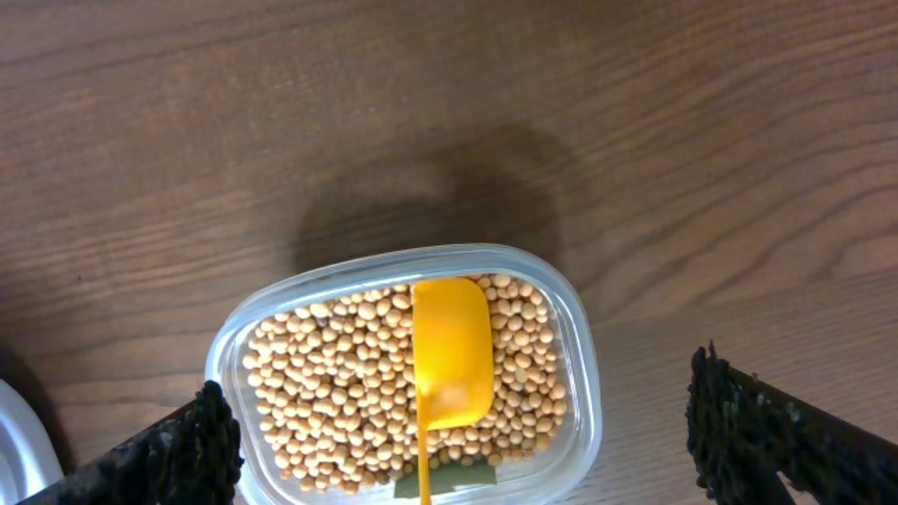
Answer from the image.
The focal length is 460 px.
distance, fingertips to the yellow plastic scoop at pixel (451, 316):
9 cm.
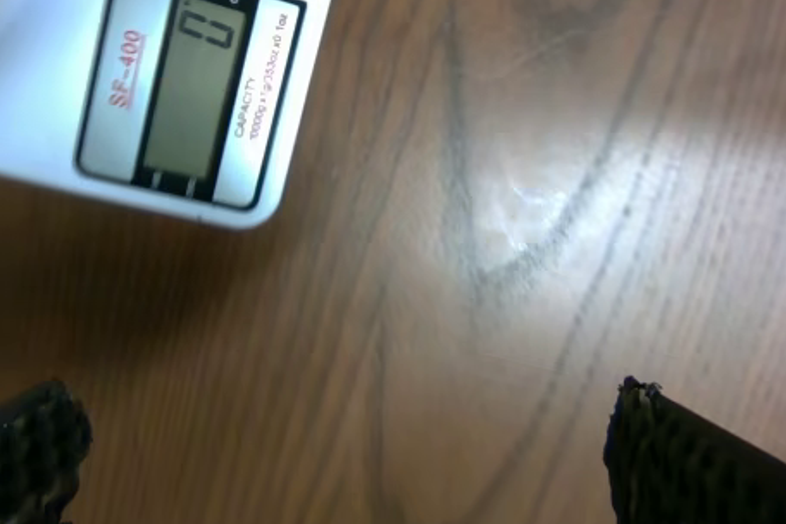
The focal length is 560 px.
distance, fingertips to the white scale at pixel (112, 92):
12 cm.
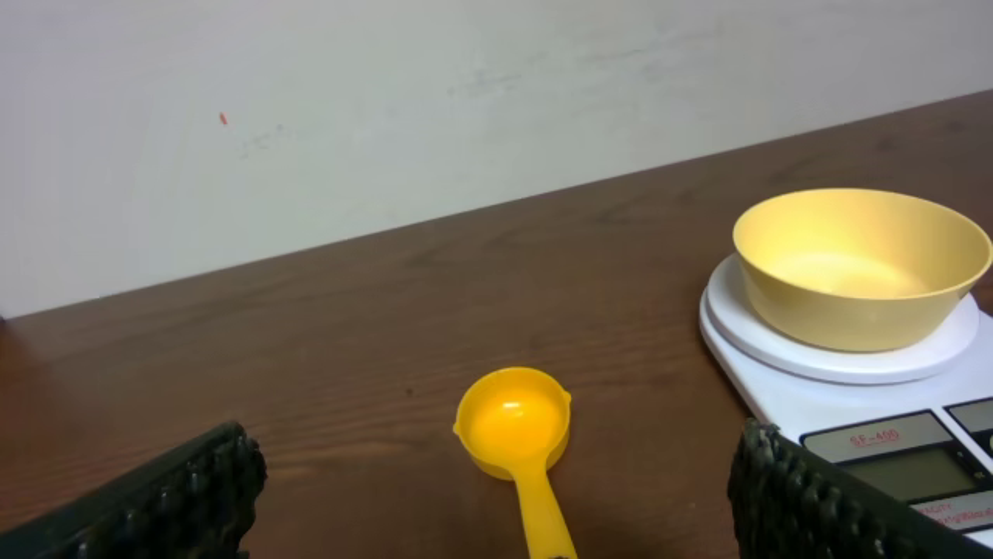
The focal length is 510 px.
distance, fingertips to the white scale at pixel (888, 410):
25 cm.
